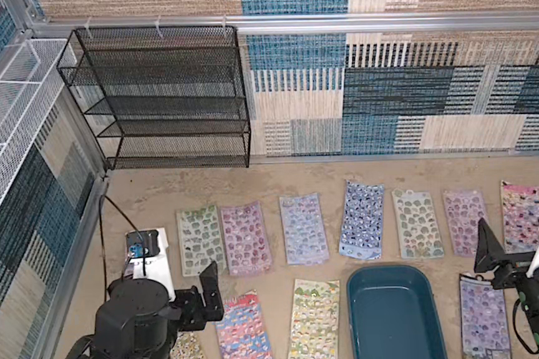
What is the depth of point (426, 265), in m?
1.03
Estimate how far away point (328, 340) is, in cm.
91.8
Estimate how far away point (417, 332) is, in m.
0.93
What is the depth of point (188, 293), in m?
0.58
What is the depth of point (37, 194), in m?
0.99
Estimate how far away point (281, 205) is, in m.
1.13
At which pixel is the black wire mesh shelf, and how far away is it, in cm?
(150, 95), 112.0 cm
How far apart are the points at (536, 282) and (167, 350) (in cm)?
48.5
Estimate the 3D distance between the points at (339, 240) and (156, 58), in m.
0.57
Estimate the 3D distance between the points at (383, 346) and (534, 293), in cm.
34.6
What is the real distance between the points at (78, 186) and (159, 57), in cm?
39.0
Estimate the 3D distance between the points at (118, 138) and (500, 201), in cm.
94.4
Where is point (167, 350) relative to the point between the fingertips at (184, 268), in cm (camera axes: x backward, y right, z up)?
14.6, 1.9, -7.5
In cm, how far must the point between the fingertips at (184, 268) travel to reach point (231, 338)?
28.8
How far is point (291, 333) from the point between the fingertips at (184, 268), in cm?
31.8
